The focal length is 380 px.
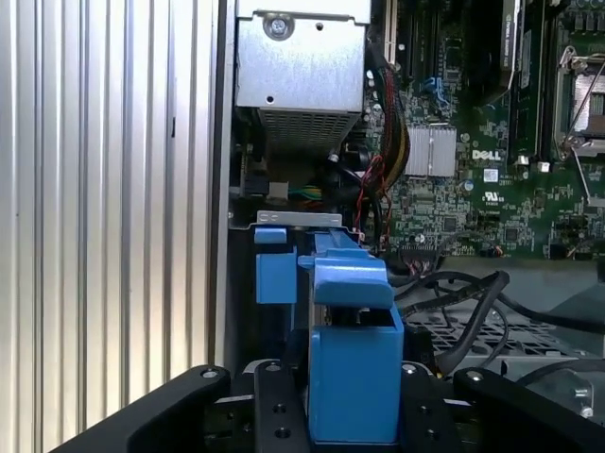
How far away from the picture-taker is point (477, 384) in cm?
10.6

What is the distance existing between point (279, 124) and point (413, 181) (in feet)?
0.549

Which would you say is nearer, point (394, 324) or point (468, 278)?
point (394, 324)

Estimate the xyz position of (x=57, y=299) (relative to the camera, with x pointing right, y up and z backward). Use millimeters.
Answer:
(-222, -62, -336)

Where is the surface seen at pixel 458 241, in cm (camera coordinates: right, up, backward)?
(14.1, -0.9, -33.7)

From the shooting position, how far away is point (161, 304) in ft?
1.128

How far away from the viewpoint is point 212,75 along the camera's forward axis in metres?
0.346

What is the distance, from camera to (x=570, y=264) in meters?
0.354

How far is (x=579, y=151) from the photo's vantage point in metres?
0.329

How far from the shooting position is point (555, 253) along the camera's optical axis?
1.120 ft

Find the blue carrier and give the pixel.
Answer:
(352, 378)

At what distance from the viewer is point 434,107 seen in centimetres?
33.0

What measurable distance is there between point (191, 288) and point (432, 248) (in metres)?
0.223

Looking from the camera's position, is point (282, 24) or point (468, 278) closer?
point (282, 24)

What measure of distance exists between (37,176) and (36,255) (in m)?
0.072

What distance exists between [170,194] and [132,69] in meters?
0.119

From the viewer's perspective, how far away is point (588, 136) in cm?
33.5

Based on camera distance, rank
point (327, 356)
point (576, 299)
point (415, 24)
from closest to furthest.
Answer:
point (327, 356)
point (576, 299)
point (415, 24)
